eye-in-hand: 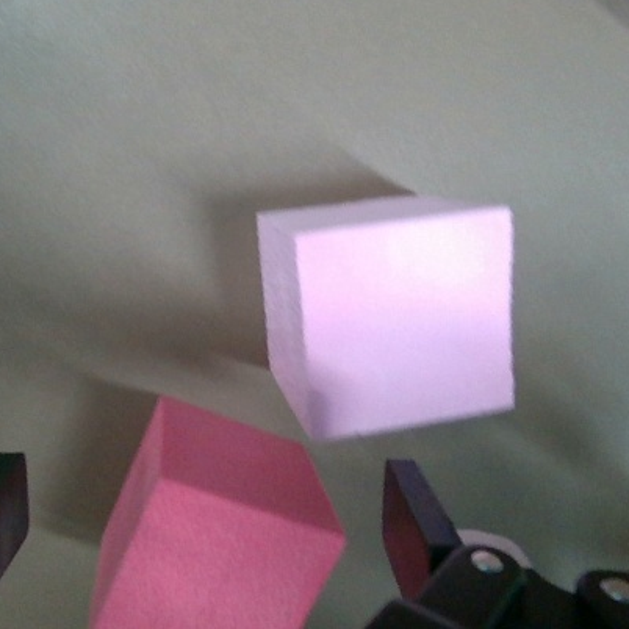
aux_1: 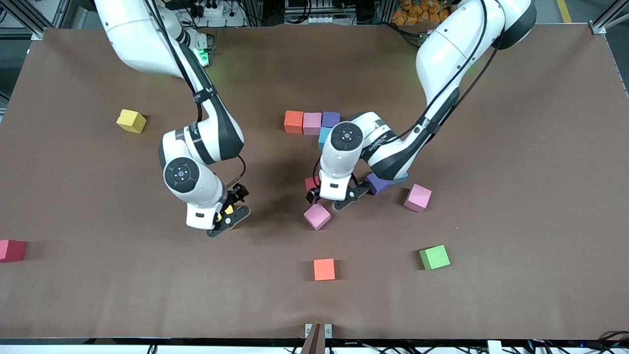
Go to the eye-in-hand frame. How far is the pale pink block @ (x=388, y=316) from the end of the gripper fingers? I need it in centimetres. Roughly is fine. 7
